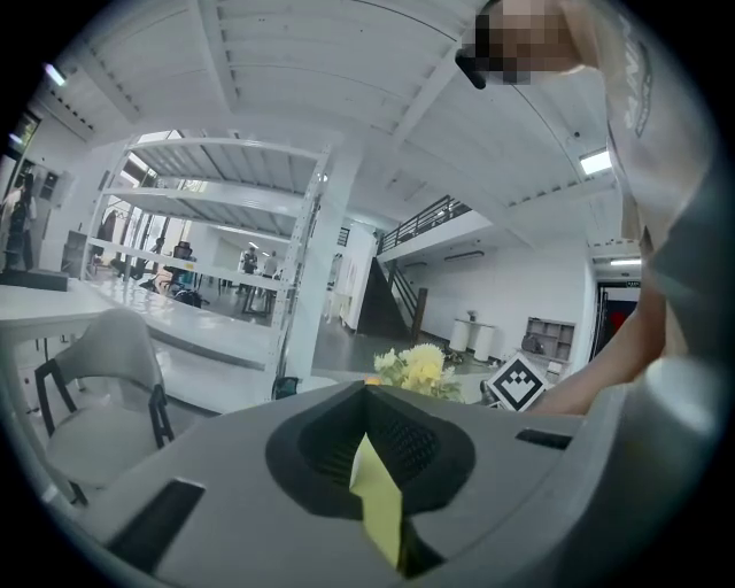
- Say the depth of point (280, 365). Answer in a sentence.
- Its depth is about 4.6 feet.
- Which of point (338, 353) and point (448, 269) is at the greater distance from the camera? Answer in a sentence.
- Point (448, 269), it's more distant.
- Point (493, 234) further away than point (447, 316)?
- no
